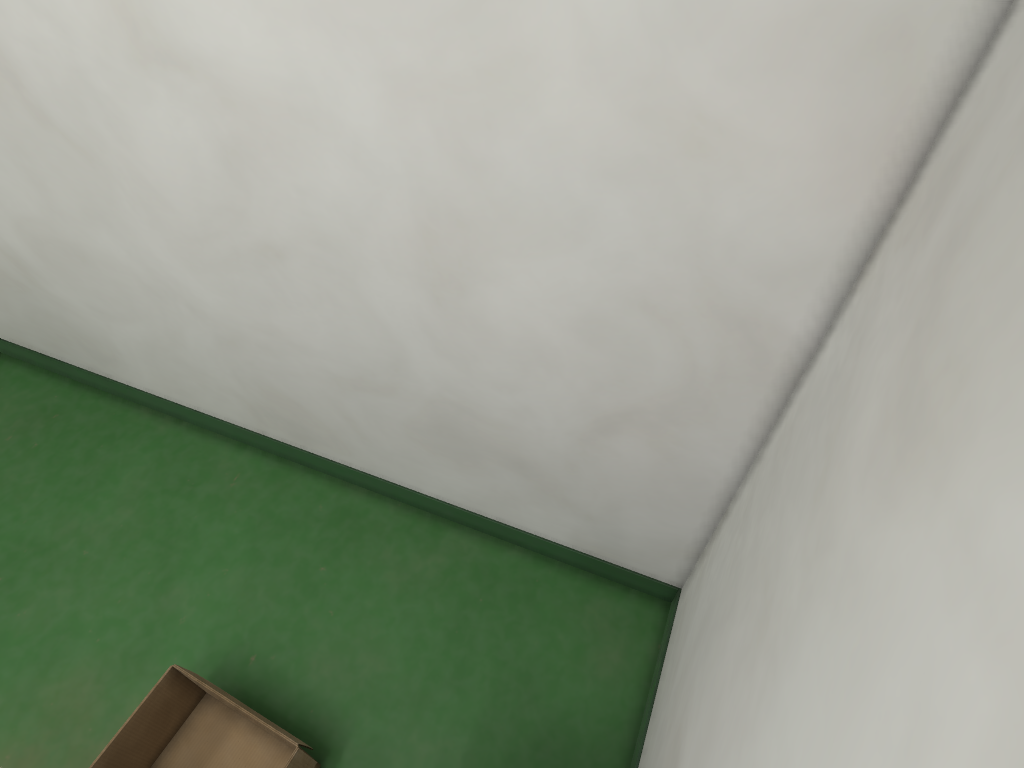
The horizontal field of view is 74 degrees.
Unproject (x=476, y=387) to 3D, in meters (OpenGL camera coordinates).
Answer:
(-0.079, -0.008, -1.511)

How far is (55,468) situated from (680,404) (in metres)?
2.013

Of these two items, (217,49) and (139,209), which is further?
(139,209)

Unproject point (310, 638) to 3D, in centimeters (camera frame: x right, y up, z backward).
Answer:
(-55.5, -70.1, -186.2)

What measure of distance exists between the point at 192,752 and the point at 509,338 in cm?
132.4

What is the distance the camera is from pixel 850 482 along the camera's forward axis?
0.694 meters

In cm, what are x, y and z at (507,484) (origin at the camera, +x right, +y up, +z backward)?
(-1.2, -26.7, -179.4)

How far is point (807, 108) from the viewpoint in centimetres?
81.2

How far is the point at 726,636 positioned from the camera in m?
1.066

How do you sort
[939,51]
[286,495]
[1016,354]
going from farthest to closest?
[286,495] > [939,51] > [1016,354]

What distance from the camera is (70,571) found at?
196.9 cm

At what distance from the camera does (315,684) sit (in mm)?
1789

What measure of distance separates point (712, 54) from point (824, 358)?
0.462m

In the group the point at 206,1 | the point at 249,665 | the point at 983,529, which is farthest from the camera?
the point at 249,665

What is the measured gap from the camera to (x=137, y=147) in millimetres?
1331

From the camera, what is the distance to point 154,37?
1.108 m

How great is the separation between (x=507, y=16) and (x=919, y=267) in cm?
57.6

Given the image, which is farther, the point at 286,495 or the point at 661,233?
the point at 286,495

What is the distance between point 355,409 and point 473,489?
1.292 feet

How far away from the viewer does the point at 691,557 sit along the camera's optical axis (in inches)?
67.61

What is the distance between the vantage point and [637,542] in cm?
176.4

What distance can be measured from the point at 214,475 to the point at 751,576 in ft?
5.740
